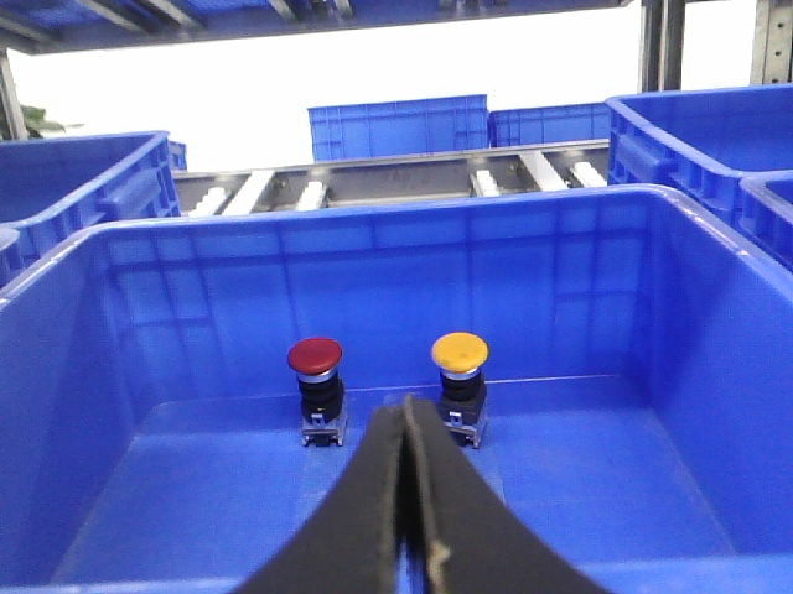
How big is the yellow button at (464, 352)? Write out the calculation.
True size ~ 3.7 cm
Edges: (433, 352), (487, 352)
Size in the image = 487 - 433 = 54 px
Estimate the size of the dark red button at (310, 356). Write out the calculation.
True size ~ 3.7 cm
Edges: (289, 356), (341, 356)
Size in the image = 341 - 289 = 52 px
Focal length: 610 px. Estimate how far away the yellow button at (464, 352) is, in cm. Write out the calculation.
Distance from the camera = focal length * true size / size in the image = 610 * 3.7 / 54 = 41.8 cm
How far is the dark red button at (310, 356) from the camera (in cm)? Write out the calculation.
Distance from the camera = focal length * true size / size in the image = 610 * 3.7 / 52 = 43.4 cm
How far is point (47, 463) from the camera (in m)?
0.371
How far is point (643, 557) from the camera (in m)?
0.360
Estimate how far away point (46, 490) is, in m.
0.367
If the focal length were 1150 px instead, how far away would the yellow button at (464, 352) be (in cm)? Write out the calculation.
Distance from the camera = focal length * true size / size in the image = 1150 * 3.7 / 54 = 78.8 cm
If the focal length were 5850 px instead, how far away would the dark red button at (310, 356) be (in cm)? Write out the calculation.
Distance from the camera = focal length * true size / size in the image = 5850 * 3.7 / 52 = 416.2 cm
